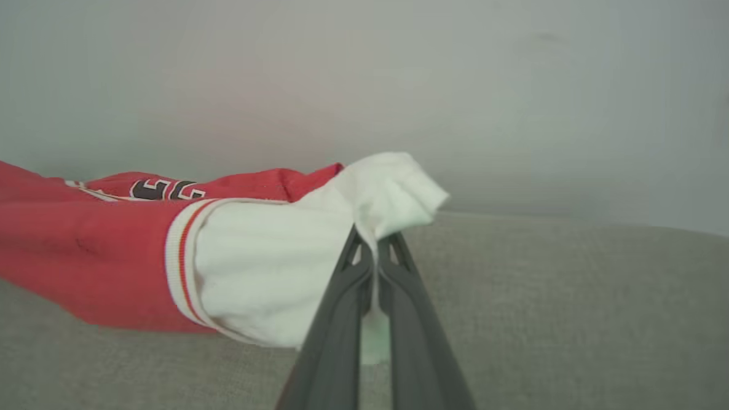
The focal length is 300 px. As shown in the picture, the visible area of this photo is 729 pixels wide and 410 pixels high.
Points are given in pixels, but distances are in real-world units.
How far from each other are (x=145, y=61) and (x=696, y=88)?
0.613m

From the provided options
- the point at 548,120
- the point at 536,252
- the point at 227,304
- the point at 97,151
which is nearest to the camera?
the point at 227,304

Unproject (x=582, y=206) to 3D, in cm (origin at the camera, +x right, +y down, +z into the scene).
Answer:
(32.4, 0.2, 43.2)

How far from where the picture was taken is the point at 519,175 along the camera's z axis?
406 millimetres

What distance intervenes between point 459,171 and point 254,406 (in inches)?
14.07

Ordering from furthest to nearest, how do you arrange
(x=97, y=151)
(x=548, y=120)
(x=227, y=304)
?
1. (x=97, y=151)
2. (x=548, y=120)
3. (x=227, y=304)

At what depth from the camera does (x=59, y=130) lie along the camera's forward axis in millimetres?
472

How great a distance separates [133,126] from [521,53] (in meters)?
0.521

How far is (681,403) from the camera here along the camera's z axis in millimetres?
143

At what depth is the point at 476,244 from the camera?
222mm

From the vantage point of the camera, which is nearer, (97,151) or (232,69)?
(232,69)

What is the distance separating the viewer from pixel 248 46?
32.7cm

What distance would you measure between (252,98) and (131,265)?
0.285 m

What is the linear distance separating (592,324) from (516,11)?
26.5 centimetres

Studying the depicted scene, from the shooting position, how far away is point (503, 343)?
17.1cm

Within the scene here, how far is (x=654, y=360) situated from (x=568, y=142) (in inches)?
10.71

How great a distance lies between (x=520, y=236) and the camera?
22.6 centimetres

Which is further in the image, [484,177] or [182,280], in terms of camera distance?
[484,177]

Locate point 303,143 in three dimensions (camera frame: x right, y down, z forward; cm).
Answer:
(-8.5, -8.6, 42.0)

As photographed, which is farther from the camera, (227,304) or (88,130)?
(88,130)

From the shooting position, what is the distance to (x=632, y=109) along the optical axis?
12.27 inches

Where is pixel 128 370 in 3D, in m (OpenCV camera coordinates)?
(-0.144, 0.101, 0.177)

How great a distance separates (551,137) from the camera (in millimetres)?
355
